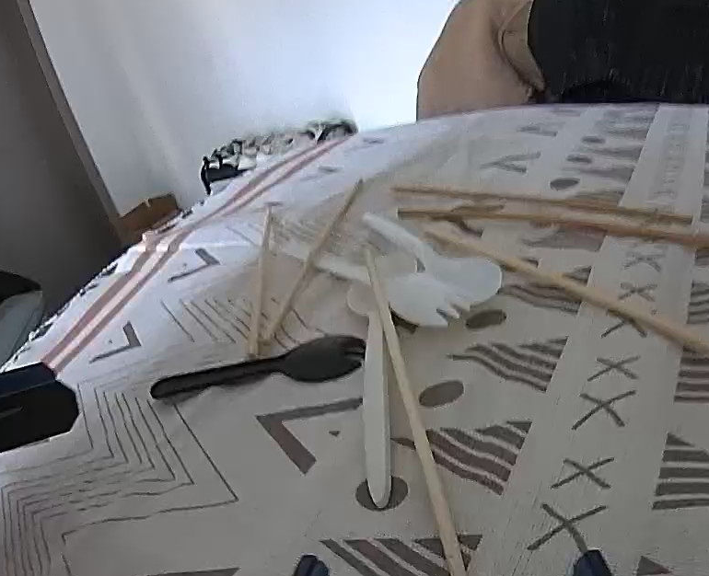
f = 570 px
Seen from the camera, the chopstick located at (421,429) lies at a depth of 7 inches.
The z-distance from the camera to the black spork located at (263,369) is 10 inches.
A straight line from the black spork located at (263,369) to the chopstick located at (421,429) would be 4 inches long.
The point at (569,440) has a depth from the camera of 6 inches.
In the real scene, the point at (569,440) and the point at (66,331) are separated by 16 inches, point to point.
From the look of it, the point at (222,406) is 10 inches from the camera.
Measured point to point, the point at (686,3) and the point at (465,362) are 20 inches apart.
The camera's distance to the point at (427,68) is greater than its distance to the point at (66,331) by 10 inches.
